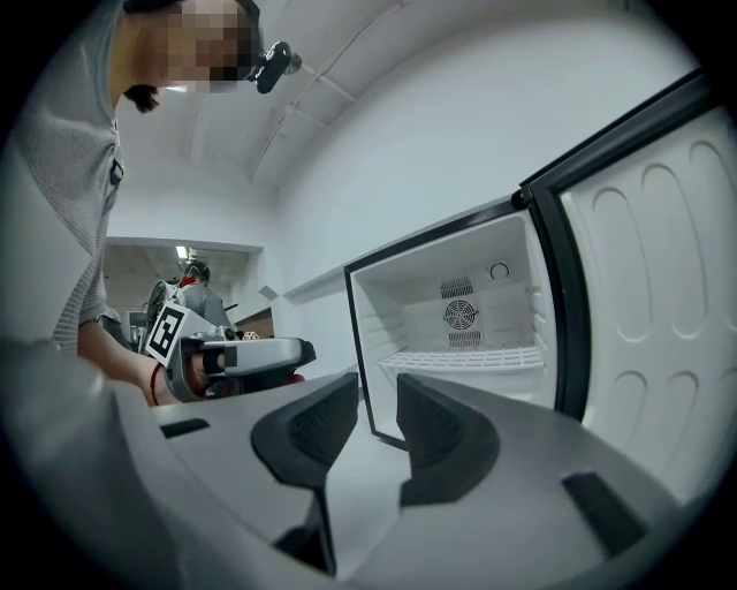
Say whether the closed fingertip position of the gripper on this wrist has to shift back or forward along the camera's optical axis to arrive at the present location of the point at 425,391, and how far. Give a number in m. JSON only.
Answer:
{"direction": "back", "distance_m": 0.031}

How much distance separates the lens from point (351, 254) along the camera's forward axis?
3.946 ft

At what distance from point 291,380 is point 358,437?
17.24 inches

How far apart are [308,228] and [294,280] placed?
57.2 centimetres

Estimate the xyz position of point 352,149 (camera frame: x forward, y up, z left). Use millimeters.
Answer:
(1169, 1118, 149)

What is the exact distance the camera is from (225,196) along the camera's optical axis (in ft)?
5.35

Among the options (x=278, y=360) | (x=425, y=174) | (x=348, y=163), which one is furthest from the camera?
(x=348, y=163)

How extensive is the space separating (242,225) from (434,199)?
2.16 m

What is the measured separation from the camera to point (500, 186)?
60.8 centimetres

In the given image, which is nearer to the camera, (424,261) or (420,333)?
(424,261)

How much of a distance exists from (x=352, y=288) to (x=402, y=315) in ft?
0.69

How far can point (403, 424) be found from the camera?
8.8cm

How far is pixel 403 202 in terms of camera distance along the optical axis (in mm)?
927

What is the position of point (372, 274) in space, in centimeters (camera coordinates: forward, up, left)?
(44.0, 3.7, -0.2)

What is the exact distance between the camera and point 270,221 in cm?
206.5

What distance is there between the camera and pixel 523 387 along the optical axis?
0.33 metres

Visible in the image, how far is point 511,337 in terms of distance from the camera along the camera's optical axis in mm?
359

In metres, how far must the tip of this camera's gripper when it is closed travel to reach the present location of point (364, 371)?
0.33

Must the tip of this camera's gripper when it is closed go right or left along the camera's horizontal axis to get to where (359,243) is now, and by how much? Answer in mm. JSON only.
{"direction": "left", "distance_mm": 72}

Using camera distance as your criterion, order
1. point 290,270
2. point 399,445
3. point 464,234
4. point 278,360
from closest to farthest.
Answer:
point 278,360 < point 464,234 < point 399,445 < point 290,270

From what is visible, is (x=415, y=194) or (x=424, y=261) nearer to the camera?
(x=424, y=261)

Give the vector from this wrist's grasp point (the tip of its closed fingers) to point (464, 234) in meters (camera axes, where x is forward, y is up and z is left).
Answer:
(0.153, 0.143, -0.159)

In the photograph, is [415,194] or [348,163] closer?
[415,194]

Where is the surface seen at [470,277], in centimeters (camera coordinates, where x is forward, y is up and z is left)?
(43.1, 3.3, -26.5)

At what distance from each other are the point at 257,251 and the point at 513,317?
256.3cm

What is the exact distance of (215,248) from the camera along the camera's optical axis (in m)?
1.65

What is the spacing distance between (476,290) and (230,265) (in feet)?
16.27
